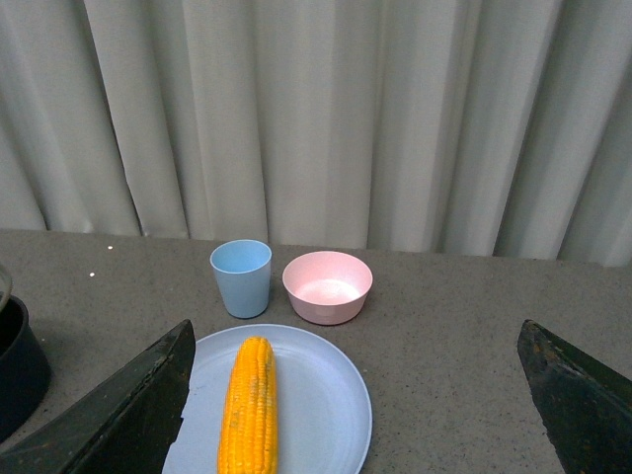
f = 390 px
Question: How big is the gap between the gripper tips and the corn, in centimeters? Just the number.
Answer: 24.9

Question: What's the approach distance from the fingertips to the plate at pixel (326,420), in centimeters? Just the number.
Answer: 16.5

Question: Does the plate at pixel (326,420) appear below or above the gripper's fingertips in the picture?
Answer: below

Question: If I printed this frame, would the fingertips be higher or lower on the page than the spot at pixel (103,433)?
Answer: higher

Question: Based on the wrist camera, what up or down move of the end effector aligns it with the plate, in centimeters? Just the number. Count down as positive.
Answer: 26.8

